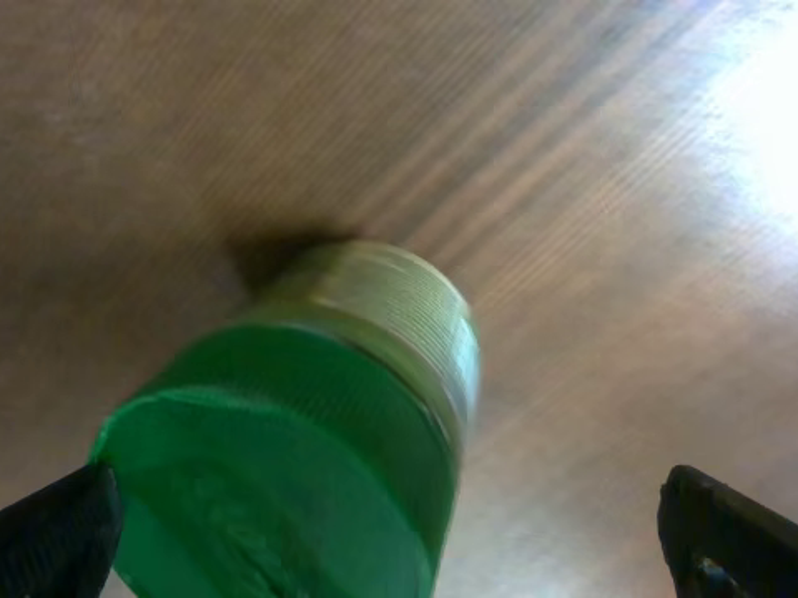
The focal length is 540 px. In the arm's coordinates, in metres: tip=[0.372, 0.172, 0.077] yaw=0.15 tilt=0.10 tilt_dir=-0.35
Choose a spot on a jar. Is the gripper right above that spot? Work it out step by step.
Jar: pixel (291, 436)
Going straight down, the gripper lands at: (381, 494)
Offset right in the image ≈ -0.015 m
Offset up in the image ≈ 0.013 m
Image right, in the arm's axes = (cos(yaw), sin(yaw)) = (cos(0.15), sin(0.15)) = (0.989, 0.149)
Image up, in the arm's axes = (-sin(yaw), cos(yaw)) = (-0.149, 0.989)
Move = offset right · image right + offset up · image up = -0.015 · (0.989, 0.149) + 0.013 · (-0.149, 0.989) = (-0.017, 0.011) m
Target = tip + move = (0.372, 0.172) + (-0.017, 0.011) = (0.355, 0.183) m
Distance to move = √((-0.017)² + 0.011²) = 0.02025 m
Lined up (within 0.02 m)? 0.02025 ≥ 0.02, so no
